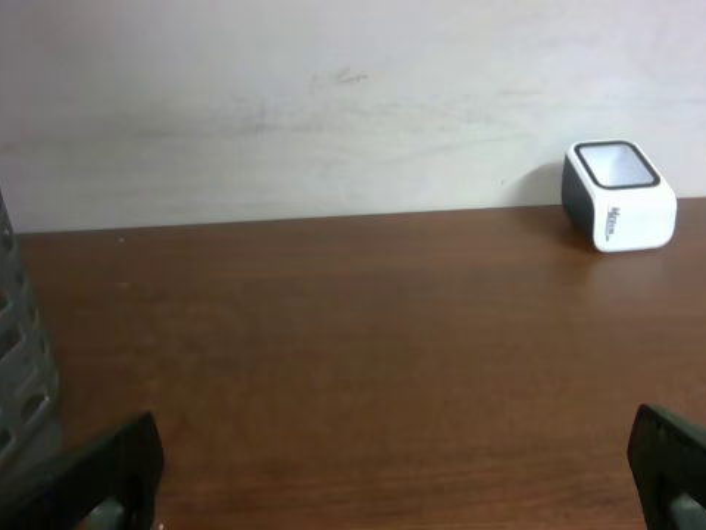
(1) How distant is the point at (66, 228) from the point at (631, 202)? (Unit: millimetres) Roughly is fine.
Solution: Around 708 millimeters, point to point.
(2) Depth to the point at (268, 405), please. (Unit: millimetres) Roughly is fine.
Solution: Estimated at 348 millimeters.
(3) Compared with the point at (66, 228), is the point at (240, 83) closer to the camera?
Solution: Yes.
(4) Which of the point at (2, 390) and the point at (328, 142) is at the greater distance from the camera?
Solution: The point at (328, 142) is more distant.
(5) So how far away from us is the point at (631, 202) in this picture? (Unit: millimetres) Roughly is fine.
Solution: Maybe 464 millimeters.
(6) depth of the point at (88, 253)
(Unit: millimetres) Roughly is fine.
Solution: It's roughly 609 millimeters from the lens.
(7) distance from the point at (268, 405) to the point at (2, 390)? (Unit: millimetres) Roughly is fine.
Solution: It's about 152 millimeters.
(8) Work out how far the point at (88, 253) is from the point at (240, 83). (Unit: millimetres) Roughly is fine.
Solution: They're about 276 millimeters apart.
